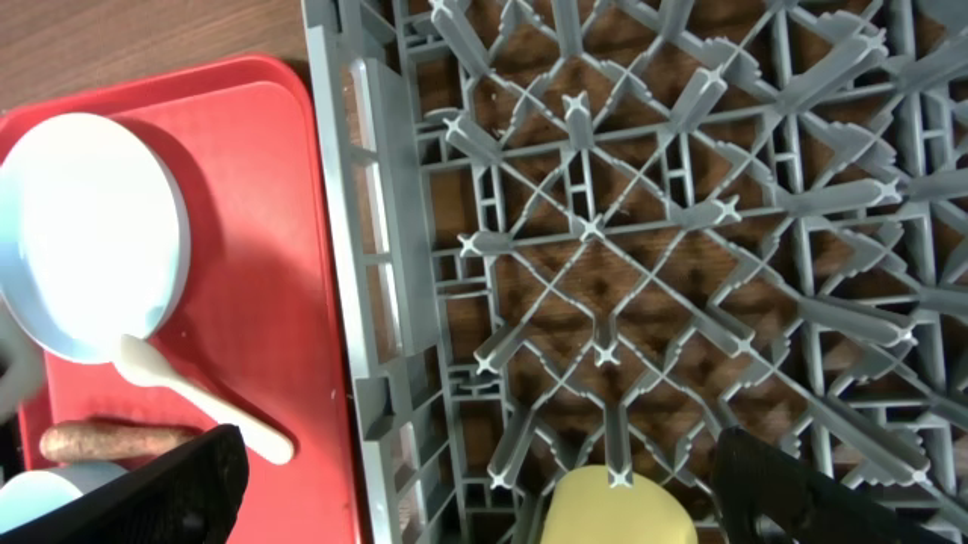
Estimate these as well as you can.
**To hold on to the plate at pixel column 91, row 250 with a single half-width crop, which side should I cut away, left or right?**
right

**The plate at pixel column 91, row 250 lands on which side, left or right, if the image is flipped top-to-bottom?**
left

